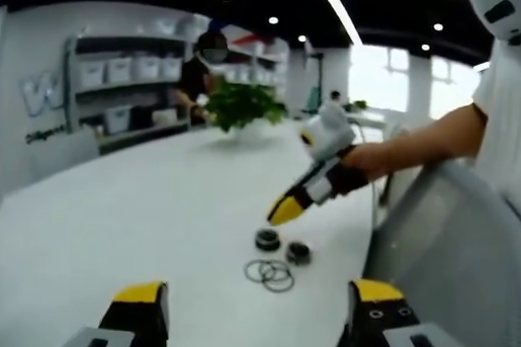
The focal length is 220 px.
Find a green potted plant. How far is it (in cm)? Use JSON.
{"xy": [239, 104], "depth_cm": 86.7}
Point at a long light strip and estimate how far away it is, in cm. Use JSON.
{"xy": [340, 11], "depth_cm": 245.4}
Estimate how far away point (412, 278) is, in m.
0.210
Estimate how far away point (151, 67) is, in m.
1.900
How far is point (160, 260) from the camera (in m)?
0.307
